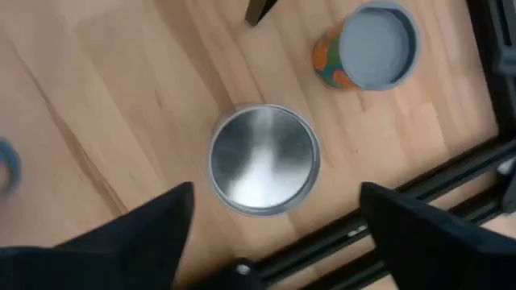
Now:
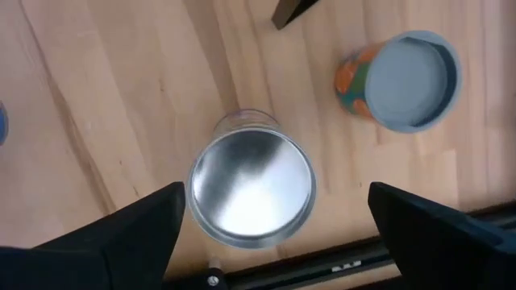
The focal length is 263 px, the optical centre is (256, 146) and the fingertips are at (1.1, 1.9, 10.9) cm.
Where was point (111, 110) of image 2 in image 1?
[116, 130]
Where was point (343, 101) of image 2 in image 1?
[324, 77]
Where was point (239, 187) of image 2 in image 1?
[252, 163]
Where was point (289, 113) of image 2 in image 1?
[279, 100]
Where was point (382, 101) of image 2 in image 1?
[358, 68]
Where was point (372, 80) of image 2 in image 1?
[344, 50]
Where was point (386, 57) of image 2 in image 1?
[352, 28]
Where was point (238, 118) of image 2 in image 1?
[233, 110]
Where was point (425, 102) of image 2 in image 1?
[394, 61]
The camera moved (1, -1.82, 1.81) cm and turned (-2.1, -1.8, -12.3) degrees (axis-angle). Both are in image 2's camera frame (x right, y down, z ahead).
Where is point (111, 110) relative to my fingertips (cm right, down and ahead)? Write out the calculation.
Match in image 1: (116, 130)
Lens distortion: small
Without the rotation = (116, 130) rotated by (2.1, 1.8, 12.3) degrees = (133, 92)
Disparity in x = 133 − 111 = 22 px
Pixels from centre = 133 − 256 = -123 px
Depth = (focal length × move right − pixels from centre × move ahead) / disparity = (263 × 1 − (-123) × 1.81) / 22 = (263 − (-222.63)) / 22 = 485.63 / 22 = 22.1 cm
Right of the camera = (x − centre x) × depth / focal length = (111 − 256) × 22.1 / 263 = -12.2 cm
Down from the camera = (y − centre y) × depth / focal length = (110 − 146) × 22.1 / 263 = -3.0 cm
From the fingertips = (right, down, depth) − fingertips = (-12.2, -3.0, 22.1) − (1.1, 1.9, 10.9) = (-13.3, -4.9, 11.2) cm
Between the fingers? no
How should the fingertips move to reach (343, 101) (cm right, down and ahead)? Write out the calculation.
Match in image 1: (324, 77)
Lens distortion: small
Without the rotation = (324, 77) rotated by (2.1, 1.8, 12.3) degrees = (348, 83)
Disparity in y = 83 − 101 = -18 px
Pixels from centre = 83 − 146 = -63 px
Depth = (focal length × move down − pixels from centre × move ahead) / disparity = (263 × (-1.82) − (-63) × 1.81) / (-18) = (-478.66 − (-114.03)) / (-18) = -364.63 / (-18) = 20.3 cm
Right of the camera = (x − centre x) × depth / focal length = (343 − 256) × 20.3 / 263 = 6.7 cm
Down from the camera = (y − centre y) × depth / focal length = (101 − 146) × 20.3 / 263 = -3.5 cm
From the fingertips = (right, down, depth) − fingertips = (6.7, -3.5, 20.3) − (1.1, 1.9, 10.9) = (5.6, -5.4, 9.4) cm
Between the fingers? no
